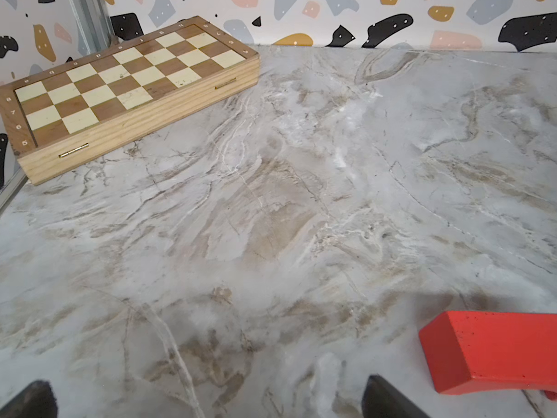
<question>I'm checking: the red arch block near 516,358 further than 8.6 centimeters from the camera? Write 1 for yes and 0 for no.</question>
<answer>1</answer>
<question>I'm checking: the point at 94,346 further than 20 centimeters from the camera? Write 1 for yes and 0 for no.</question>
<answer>0</answer>
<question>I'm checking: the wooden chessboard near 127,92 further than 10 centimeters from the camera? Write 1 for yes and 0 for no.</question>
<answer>1</answer>
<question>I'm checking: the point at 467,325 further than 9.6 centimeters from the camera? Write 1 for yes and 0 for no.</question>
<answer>1</answer>
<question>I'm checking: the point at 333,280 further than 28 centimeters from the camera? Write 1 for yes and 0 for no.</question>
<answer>0</answer>
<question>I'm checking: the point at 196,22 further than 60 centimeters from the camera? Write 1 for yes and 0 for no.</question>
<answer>0</answer>
